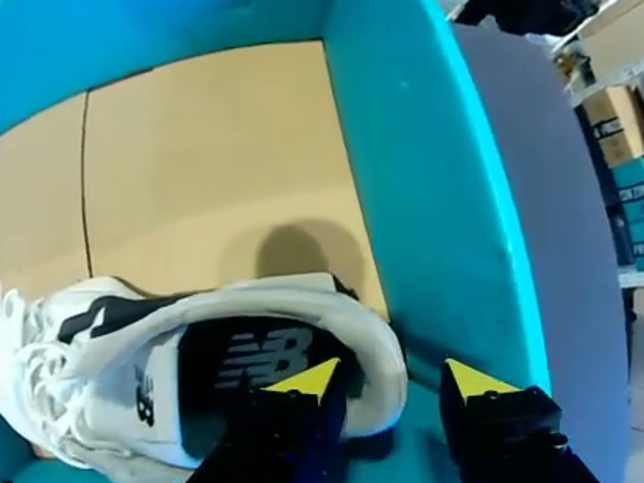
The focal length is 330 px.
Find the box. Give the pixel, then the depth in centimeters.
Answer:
[443, 170], 12.9 centimeters

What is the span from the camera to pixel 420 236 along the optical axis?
0.16m

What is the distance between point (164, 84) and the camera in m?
0.22

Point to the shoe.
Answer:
[139,380]

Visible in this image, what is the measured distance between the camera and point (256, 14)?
20.0 centimetres

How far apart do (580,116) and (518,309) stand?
1.30 meters

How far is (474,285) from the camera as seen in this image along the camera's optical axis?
0.12m

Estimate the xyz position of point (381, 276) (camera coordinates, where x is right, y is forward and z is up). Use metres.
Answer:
(0.042, 0.228, -0.025)

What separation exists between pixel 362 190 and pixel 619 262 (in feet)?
4.27

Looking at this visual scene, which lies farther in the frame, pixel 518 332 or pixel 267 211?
pixel 267 211

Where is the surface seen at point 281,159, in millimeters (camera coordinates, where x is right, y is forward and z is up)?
(-30, 229, 58)

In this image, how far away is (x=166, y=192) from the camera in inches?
8.38

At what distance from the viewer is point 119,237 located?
8.02 inches

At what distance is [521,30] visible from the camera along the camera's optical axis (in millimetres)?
797

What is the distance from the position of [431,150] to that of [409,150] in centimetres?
2.0

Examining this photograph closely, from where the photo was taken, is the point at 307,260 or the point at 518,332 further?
the point at 307,260

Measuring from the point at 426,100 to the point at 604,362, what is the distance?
380mm

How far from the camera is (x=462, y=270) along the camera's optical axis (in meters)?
0.13

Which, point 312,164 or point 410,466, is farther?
point 312,164
